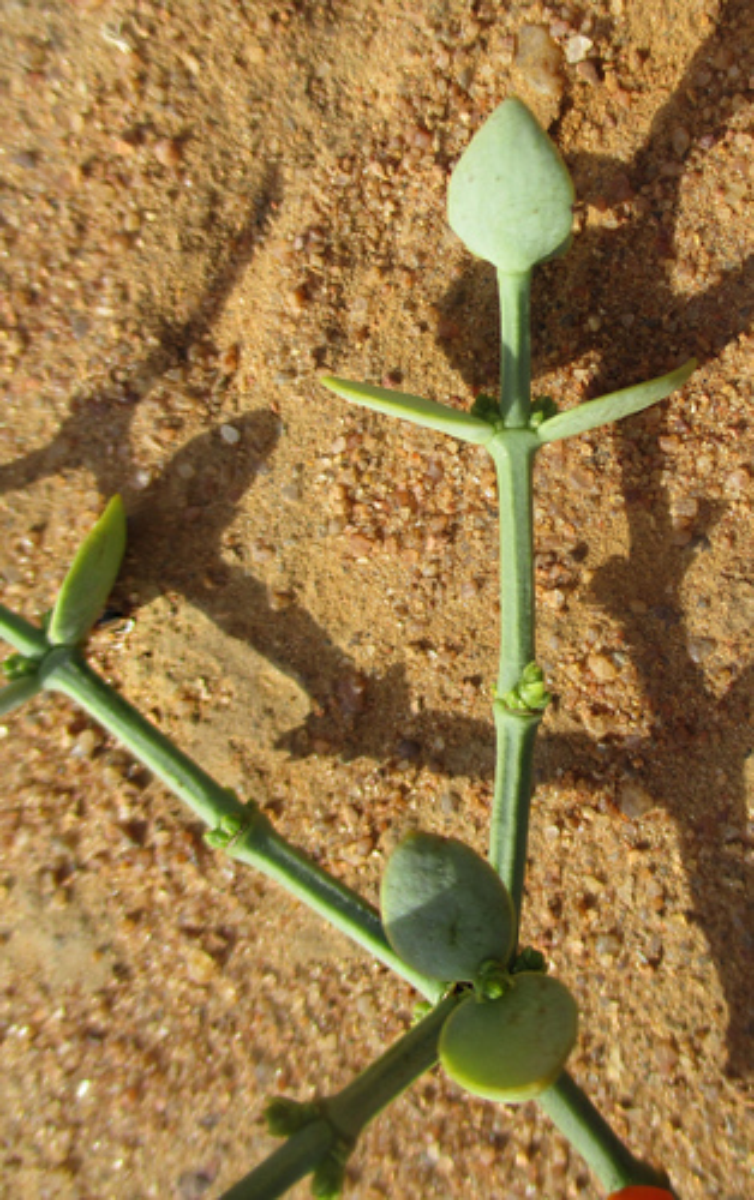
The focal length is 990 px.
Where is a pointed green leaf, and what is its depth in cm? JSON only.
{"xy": [512, 193], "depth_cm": 12.5}
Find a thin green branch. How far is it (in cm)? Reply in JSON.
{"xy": [515, 661], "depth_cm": 12.7}
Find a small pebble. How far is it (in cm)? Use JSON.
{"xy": [539, 61], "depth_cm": 15.5}
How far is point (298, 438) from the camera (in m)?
0.16
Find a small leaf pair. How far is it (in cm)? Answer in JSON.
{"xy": [476, 949], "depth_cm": 10.9}
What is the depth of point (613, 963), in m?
0.15
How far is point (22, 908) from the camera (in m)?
0.15
